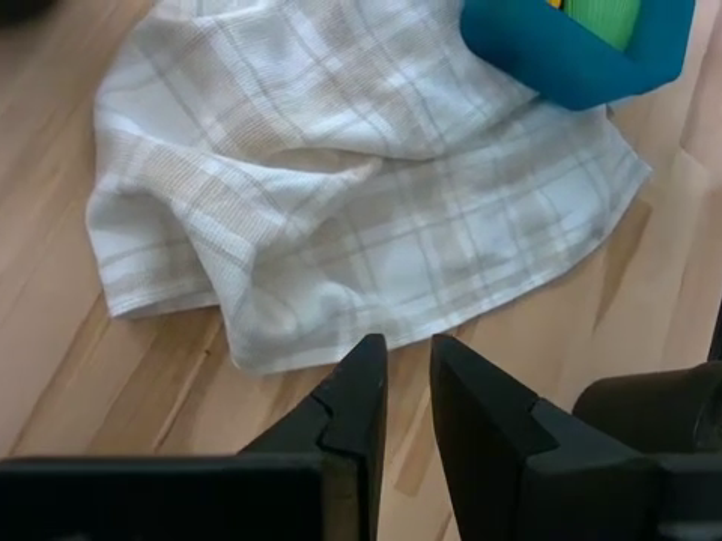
the depth at the surface at x=39, y=86?
(a) 34 cm (b) 16 cm (c) 11 cm (d) 23 cm
d
Estimate the distance between the camera and the surface at x=110, y=39.
(a) 75 cm (b) 43 cm (c) 25 cm (d) 131 cm
c
What's the camera's distance to the surface at x=29, y=169?
(a) 48 cm (b) 23 cm (c) 11 cm
b
Tell me the distance from the camera to the surface at x=417, y=209.
(a) 18 cm (b) 30 cm
b
Estimate the camera's range to the surface at x=629, y=164.
(a) 37 cm (b) 12 cm (c) 21 cm (d) 7 cm
a
please estimate depth for the surface at x=659, y=316
(a) 15 cm (b) 24 cm (c) 59 cm (d) 38 cm
d
What distance is the surface at x=309, y=269 from the camera at?
(a) 25 cm (b) 6 cm (c) 12 cm
a
